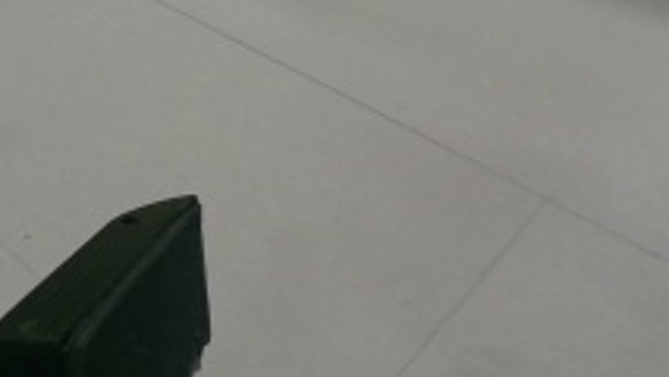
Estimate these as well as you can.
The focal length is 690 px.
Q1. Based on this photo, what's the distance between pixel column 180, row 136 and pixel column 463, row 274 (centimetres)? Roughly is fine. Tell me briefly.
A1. ~9 centimeters

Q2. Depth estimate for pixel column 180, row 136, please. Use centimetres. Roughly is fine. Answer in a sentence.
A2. It's about 20 centimeters away.

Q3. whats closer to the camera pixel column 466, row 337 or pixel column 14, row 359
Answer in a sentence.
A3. Pixel column 14, row 359 is nearer the lens.

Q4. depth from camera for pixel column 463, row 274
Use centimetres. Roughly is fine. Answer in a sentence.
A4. The camera is 16 centimeters from pixel column 463, row 274.

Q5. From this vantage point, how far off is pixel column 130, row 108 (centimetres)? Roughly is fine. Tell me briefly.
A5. 21 centimeters.

